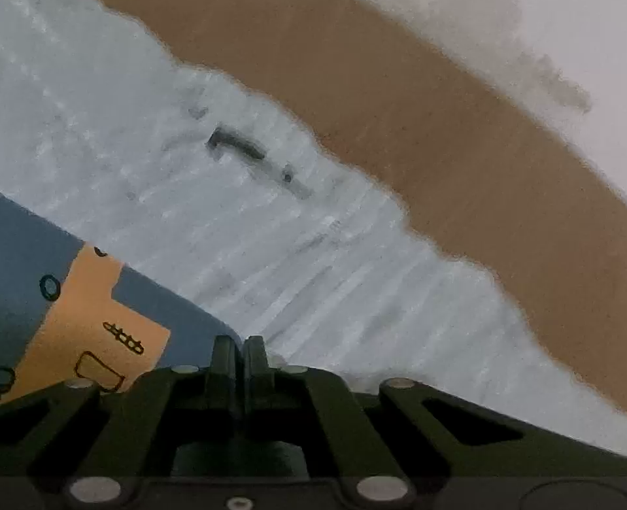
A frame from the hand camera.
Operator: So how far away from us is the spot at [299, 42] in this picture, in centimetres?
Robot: 62.9 cm
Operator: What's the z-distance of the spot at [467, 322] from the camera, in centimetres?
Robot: 28.2 cm
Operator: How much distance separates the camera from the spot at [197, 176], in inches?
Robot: 10.7 in
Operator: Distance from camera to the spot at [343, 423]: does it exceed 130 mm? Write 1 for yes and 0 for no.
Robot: 0
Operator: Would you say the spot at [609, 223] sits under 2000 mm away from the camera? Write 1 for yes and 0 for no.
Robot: 1
